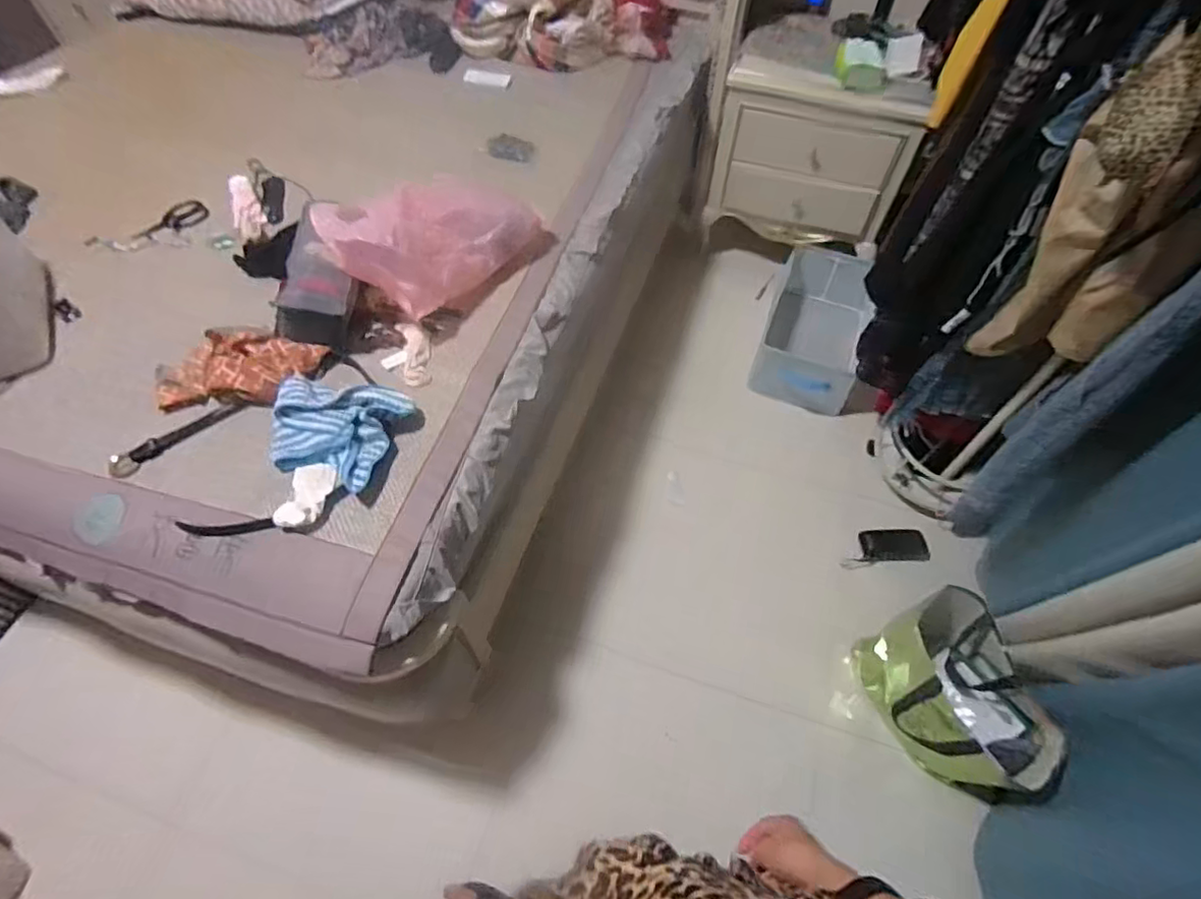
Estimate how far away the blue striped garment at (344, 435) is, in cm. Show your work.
Endpoints: (271, 416), (420, 416)
Actual size ~ 23.8 cm
Size in the image = 420 - 271 = 149 px
Focal length ~ 600 px
Depth = focal length * actual size / size in the image = 600 * 23.8 / 149 = 95.8 cm
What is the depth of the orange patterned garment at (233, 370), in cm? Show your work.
Endpoints: (157, 372), (325, 359)
Actual size ~ 28.6 cm
Size in the image = sqrt((325 - 157)**2 + (372 - 359)**2) = 169 px
Depth = focal length * actual size / size in the image = 600 * 28.6 / 169 = 101.5 cm
